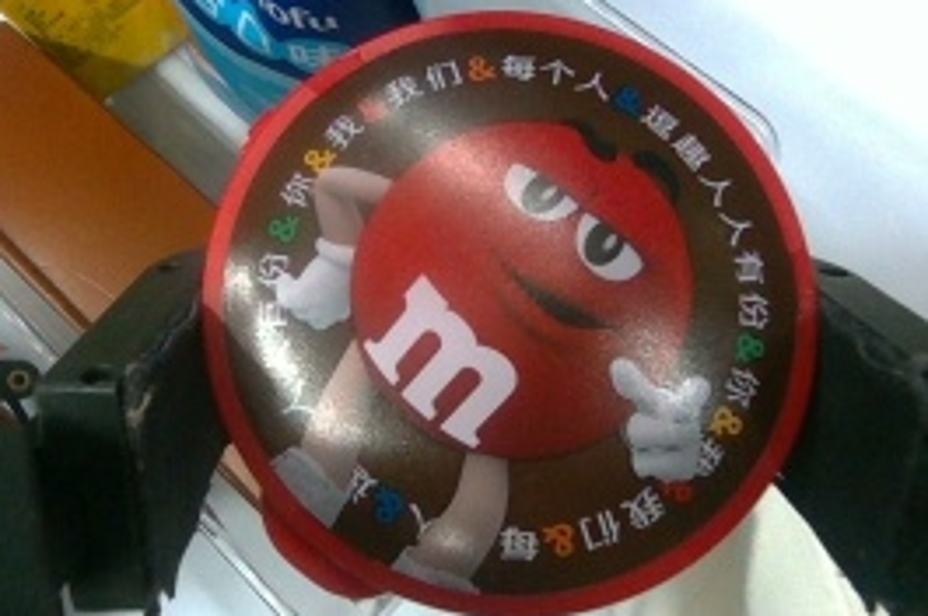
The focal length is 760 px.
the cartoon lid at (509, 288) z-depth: 8.2 centimetres
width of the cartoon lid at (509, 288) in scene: 6.5 centimetres
